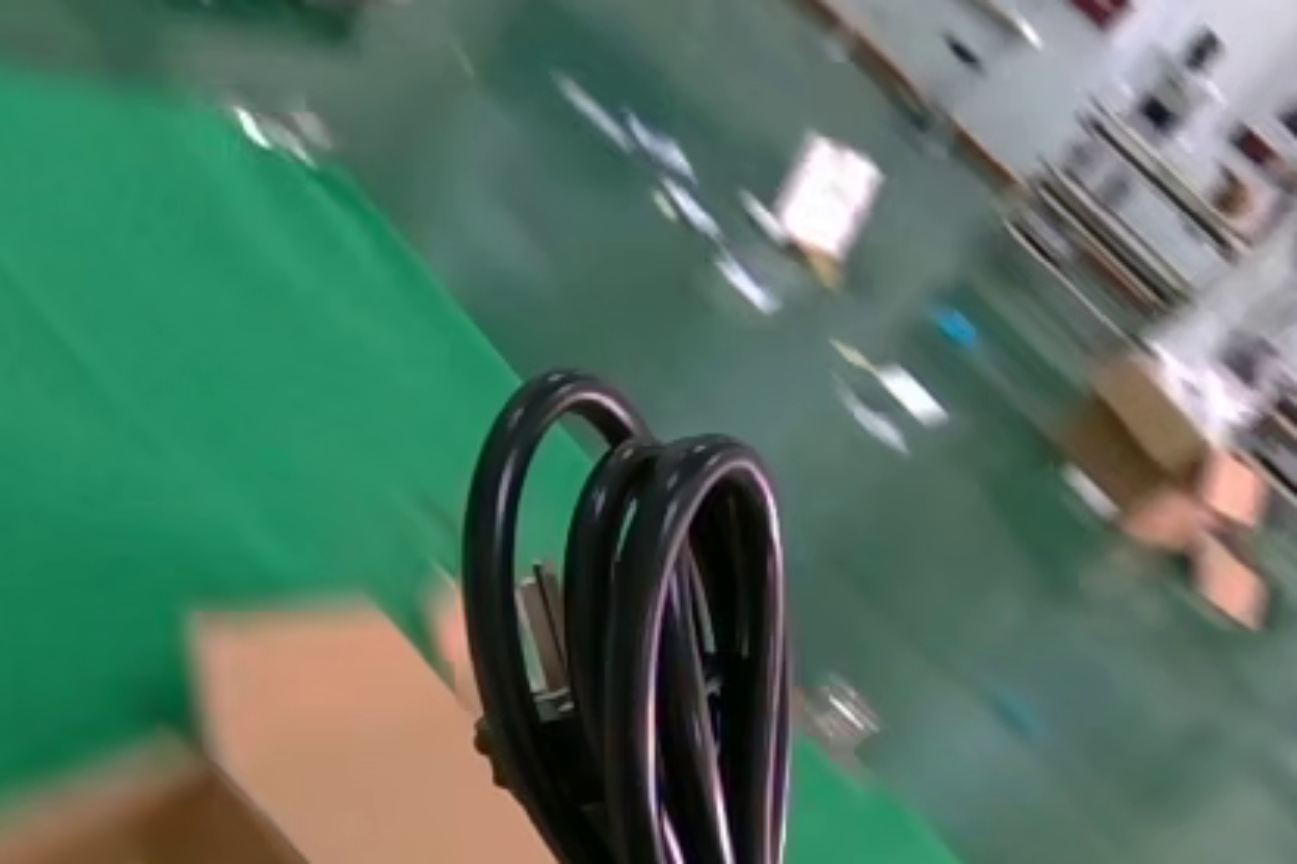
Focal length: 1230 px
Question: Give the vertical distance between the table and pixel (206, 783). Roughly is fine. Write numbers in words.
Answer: Four centimetres

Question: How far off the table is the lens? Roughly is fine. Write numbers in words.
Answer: Thirty-six centimetres

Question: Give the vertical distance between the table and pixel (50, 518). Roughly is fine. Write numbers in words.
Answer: Zero centimetres

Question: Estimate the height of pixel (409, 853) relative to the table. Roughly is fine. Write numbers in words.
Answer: Four centimetres

